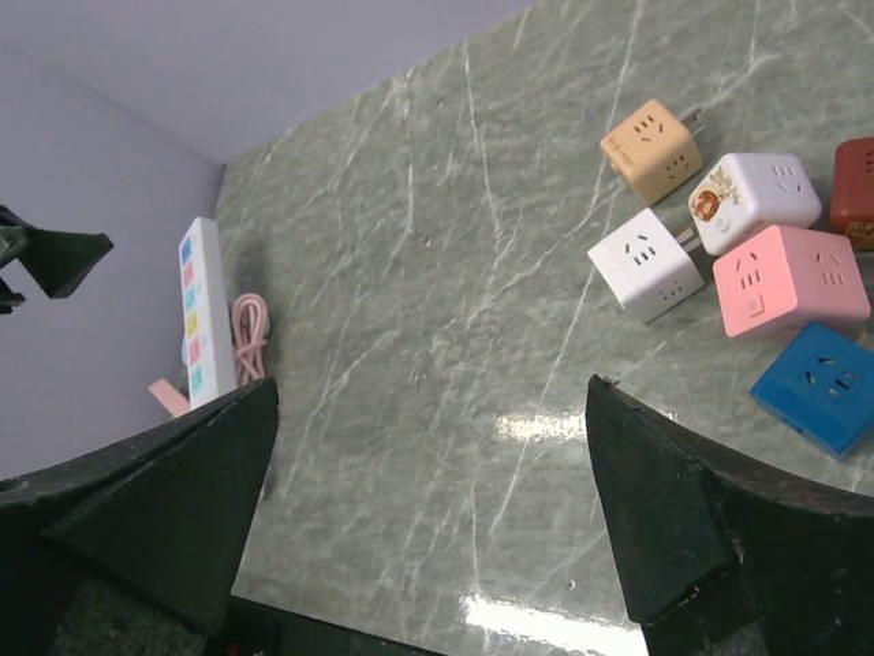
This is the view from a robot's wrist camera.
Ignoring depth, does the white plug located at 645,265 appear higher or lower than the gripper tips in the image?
The white plug located at 645,265 is higher in the image.

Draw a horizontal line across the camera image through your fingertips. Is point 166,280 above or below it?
Point 166,280 appears above the fingertips in the camera image.

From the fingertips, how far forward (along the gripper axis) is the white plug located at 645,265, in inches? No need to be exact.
8 in along the approach axis.

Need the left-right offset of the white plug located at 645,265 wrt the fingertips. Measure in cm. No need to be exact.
15 cm to the right, roughly.

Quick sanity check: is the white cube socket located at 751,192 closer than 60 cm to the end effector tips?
yes

